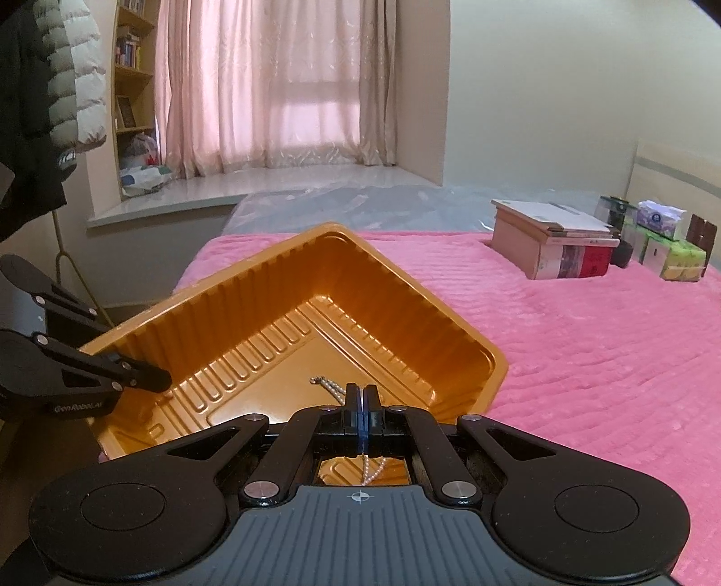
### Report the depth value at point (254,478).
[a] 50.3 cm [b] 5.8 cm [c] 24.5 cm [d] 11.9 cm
b

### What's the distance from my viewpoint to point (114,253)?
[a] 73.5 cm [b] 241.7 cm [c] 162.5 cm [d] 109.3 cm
d

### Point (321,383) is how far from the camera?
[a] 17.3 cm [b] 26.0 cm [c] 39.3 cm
b

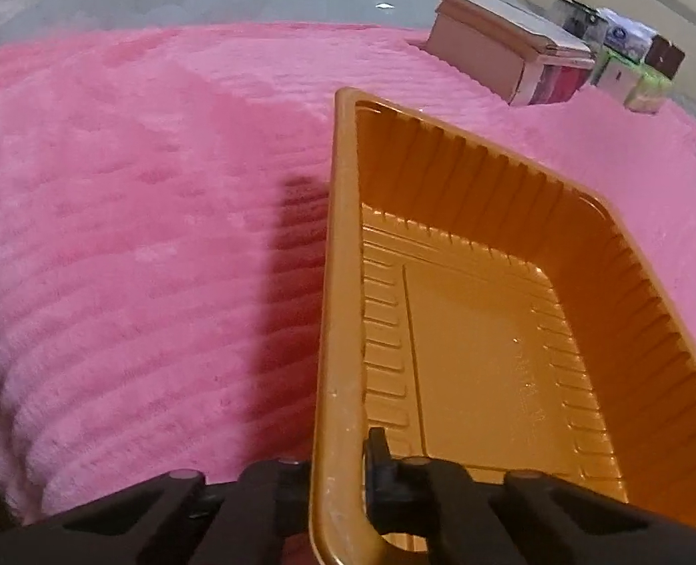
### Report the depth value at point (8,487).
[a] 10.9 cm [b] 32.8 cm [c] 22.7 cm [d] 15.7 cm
d

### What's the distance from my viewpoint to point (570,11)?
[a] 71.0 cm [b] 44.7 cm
a

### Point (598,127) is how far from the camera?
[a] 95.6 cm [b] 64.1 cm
b

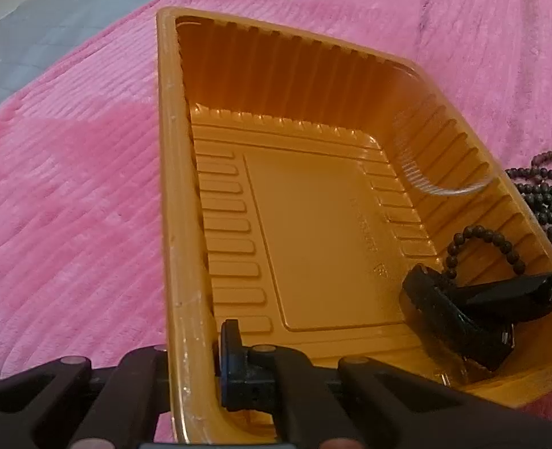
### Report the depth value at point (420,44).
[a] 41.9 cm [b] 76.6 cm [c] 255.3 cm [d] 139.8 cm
a

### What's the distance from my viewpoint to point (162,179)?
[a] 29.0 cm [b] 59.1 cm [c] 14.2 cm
c

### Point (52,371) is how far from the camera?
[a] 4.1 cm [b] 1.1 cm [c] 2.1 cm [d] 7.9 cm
d

